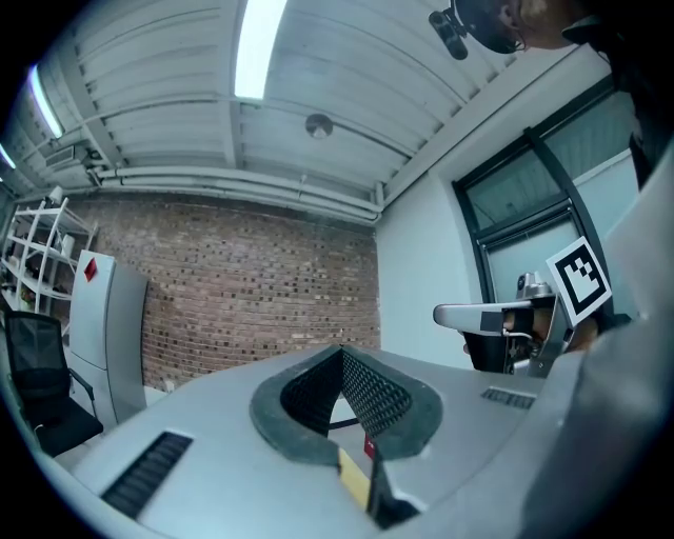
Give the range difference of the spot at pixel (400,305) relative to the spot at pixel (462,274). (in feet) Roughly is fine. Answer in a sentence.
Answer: The extra depth of the spot at pixel (400,305) over the spot at pixel (462,274) is 2 ft.
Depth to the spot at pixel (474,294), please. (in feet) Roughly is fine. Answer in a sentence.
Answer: The distance from the camera to the spot at pixel (474,294) comes out to 4 ft.
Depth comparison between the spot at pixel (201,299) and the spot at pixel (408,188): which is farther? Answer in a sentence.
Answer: Of the spot at pixel (201,299) and the spot at pixel (408,188), the one farther from the camera is the spot at pixel (408,188).
